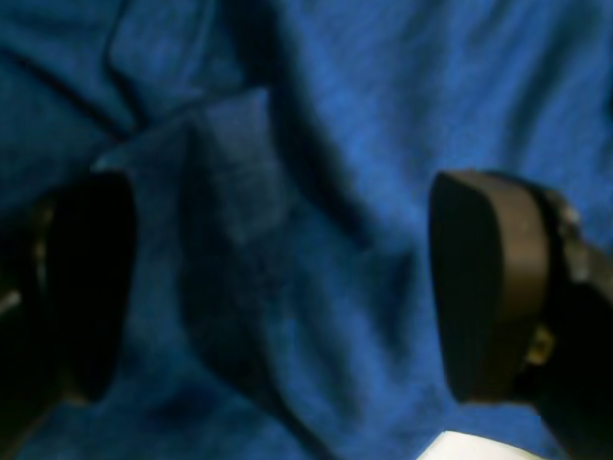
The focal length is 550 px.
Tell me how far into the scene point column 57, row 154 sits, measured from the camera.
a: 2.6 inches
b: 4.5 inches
b
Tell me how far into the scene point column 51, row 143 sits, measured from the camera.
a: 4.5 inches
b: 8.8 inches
a
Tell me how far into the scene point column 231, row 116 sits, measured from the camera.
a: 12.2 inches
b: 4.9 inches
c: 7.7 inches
b
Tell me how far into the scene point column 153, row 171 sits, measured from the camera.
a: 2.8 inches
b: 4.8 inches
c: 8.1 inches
b
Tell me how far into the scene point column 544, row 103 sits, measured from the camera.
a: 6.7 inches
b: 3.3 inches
a
